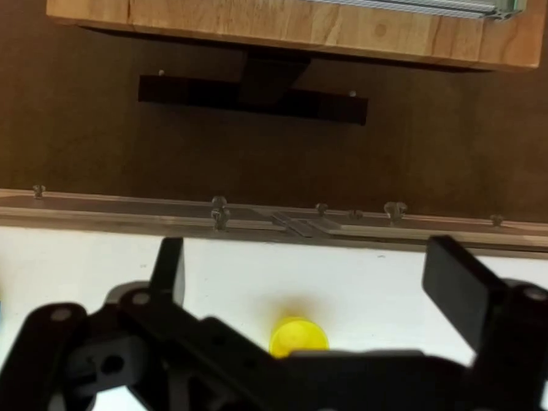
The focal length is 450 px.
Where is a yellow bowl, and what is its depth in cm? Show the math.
Pixel: (296, 335)
Edge pixels: (270, 339), (322, 330)
Size in pixels = √((322 - 270)² + (339 - 330)²) = 53 px
Physical size ≈ 5.2 cm
Distance = focal length × physical size / size in pixels = 450 × 5.2 / 53 = 44.2 cm
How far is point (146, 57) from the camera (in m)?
1.334
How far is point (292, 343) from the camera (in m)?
0.441
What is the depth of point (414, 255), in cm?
47.0
